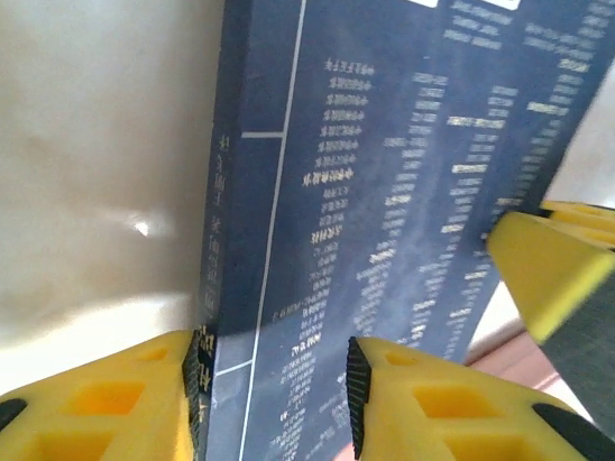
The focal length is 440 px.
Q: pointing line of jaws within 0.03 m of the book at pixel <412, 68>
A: No
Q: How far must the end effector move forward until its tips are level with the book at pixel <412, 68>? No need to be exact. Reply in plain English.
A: The forward distance from the fingertips along the approach axis to the book at pixel <412, 68> is 3 cm.
